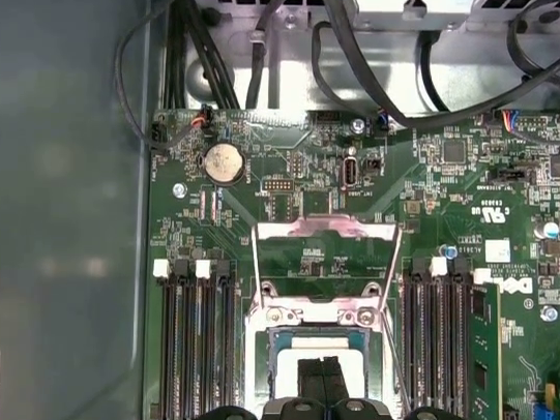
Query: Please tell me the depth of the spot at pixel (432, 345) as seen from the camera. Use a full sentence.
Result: Along the camera's viewing axis, the spot at pixel (432, 345) is 20.7 centimeters out.
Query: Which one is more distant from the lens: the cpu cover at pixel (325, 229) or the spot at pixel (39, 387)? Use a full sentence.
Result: Comparing how far the cpu cover at pixel (325, 229) and the spot at pixel (39, 387) are from the camera, the farther is the cpu cover at pixel (325, 229).
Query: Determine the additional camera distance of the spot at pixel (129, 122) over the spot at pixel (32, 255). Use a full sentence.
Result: Depth-wise, the spot at pixel (129, 122) exceeds the spot at pixel (32, 255) by 6.0 centimeters.
